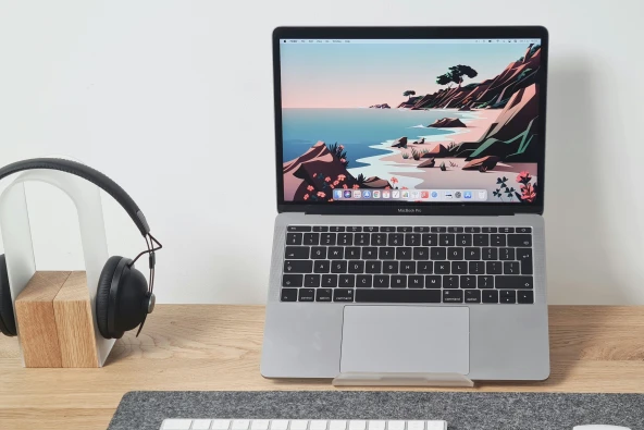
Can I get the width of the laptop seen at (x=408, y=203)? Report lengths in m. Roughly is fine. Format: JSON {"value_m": 0.3}
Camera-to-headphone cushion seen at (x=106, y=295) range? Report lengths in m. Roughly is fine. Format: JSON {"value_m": 1.4}
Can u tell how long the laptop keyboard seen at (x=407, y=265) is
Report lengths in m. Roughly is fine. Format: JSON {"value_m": 0.3}
